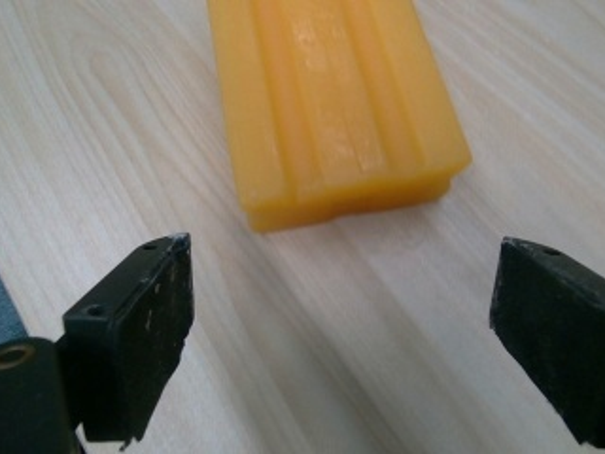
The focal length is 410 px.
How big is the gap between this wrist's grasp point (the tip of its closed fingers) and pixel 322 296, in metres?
0.032

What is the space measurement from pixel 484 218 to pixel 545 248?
0.063 m

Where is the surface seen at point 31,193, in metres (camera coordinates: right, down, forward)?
(-0.104, -0.013, 0.157)

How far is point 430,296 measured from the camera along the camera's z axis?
13.8 centimetres

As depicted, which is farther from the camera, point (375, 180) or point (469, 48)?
point (469, 48)

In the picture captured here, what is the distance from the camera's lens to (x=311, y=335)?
13.6 centimetres

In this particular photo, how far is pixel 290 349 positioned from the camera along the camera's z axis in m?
0.135

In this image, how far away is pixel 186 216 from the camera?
15.1 cm

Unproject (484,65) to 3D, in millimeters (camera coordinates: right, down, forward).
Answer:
(73, -65, 164)

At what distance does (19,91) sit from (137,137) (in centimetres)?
5.9

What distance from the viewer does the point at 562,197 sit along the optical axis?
0.477 ft

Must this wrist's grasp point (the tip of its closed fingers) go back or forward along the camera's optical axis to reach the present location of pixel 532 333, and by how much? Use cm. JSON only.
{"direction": "back", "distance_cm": 3.2}

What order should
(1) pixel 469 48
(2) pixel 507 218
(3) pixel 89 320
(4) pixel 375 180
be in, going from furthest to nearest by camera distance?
(1) pixel 469 48 → (2) pixel 507 218 → (4) pixel 375 180 → (3) pixel 89 320

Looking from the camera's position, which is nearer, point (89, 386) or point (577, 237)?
point (89, 386)

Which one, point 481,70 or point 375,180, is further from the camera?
point 481,70

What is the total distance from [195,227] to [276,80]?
0.059 m

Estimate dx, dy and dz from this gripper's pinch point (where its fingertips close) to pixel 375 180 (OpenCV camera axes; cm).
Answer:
(1.3, -2.0, 1.2)

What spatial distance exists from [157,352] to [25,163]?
5.03 inches

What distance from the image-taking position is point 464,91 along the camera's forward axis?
0.161 metres

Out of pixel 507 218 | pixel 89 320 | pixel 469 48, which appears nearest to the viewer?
pixel 89 320

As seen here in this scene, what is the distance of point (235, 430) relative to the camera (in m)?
0.128

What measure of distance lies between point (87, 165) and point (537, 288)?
0.512 ft

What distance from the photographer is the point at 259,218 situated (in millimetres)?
131

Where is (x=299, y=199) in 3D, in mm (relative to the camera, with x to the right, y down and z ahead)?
(-1, -8, 124)

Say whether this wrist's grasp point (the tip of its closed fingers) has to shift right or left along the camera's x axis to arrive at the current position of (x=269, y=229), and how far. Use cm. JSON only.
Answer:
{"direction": "left", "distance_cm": 2.0}

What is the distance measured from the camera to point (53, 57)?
0.177m
